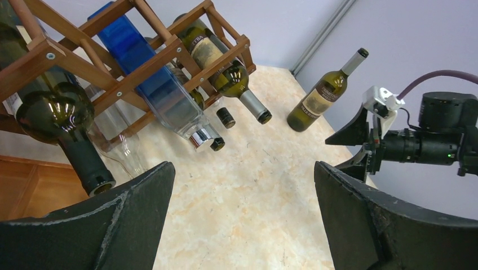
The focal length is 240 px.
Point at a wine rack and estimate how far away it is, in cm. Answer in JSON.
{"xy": [50, 53], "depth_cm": 23.5}
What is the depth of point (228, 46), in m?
0.532
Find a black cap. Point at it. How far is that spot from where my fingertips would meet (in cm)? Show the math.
Where the fingertips would meet: at (243, 166), depth ≈ 14.9 cm
Black cap: at (228, 121), depth ≈ 58.4 cm
Ahead = object depth - fingertip depth = 58.4 - 14.9 = 43.5 cm
Right of the fingertips ≈ -3.6 cm
Down from the fingertips ≈ -5.2 cm
Total distance = √(ahead² + right² + down²) = √(43.5² + (-3.6)² + (-5.2)²) = 44.0 cm
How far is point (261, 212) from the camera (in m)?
0.519
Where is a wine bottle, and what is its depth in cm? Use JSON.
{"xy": [229, 80], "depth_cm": 47.7}
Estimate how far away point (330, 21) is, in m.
0.923
